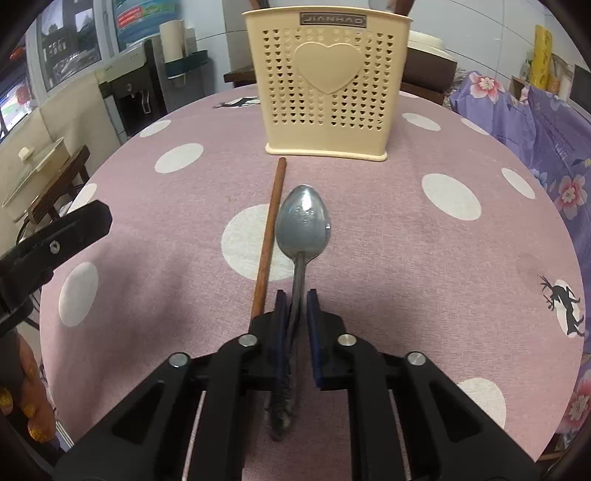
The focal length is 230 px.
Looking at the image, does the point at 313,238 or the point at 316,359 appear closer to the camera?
the point at 316,359

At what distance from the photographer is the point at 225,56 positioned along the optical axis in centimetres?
65.9

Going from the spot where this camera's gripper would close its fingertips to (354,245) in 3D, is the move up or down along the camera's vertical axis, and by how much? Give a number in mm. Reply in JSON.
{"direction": "up", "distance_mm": 32}

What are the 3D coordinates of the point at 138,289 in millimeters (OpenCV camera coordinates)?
(-117, 38, 137)

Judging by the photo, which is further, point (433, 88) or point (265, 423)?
point (433, 88)

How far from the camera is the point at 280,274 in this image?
0.143 meters

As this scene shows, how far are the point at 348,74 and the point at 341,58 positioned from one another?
0.63 inches

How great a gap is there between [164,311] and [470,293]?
211 millimetres

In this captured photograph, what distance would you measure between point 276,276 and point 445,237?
13.5 centimetres

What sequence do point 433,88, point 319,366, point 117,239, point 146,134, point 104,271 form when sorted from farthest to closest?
point 433,88 → point 146,134 → point 117,239 → point 104,271 → point 319,366

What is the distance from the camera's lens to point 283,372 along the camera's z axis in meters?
0.069

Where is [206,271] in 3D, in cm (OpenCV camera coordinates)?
(-6.1, 2.2, 14.6)

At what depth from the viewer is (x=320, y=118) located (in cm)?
19.4

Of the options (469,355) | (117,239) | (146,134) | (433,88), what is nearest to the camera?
(469,355)

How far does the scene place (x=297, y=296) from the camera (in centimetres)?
12.9

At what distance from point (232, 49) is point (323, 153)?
2.794 feet

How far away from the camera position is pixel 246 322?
123 millimetres

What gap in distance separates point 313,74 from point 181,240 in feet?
0.580

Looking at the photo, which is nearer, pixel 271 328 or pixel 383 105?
pixel 271 328

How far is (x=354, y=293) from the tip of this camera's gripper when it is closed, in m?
0.035

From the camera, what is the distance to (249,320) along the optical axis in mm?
124

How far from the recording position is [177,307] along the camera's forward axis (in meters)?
0.129

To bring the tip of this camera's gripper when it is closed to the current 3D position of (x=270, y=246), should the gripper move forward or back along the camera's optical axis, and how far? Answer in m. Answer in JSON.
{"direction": "forward", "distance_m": 0.023}

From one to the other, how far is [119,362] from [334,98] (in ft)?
0.882

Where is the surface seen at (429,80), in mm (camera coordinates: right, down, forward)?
(403, -477, 472)

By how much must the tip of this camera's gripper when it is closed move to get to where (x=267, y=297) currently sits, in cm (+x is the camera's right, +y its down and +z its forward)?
(-1.8, -0.2, 0.4)

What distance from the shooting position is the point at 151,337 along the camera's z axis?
11.5 centimetres
